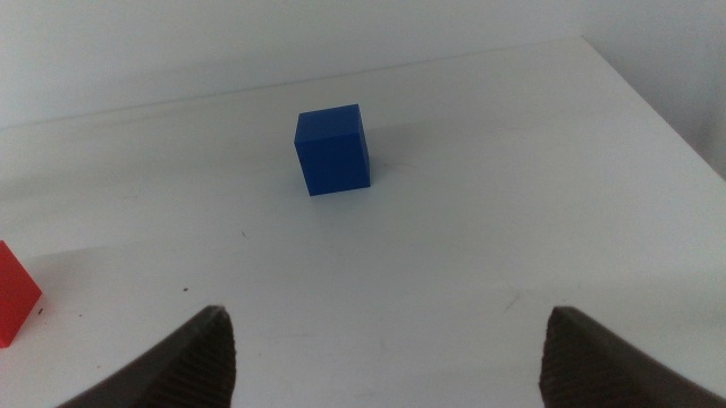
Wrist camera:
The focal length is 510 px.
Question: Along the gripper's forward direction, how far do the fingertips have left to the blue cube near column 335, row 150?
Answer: 0.288 metres

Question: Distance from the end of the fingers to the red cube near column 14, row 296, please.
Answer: 0.337 metres

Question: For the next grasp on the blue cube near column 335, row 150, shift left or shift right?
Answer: left

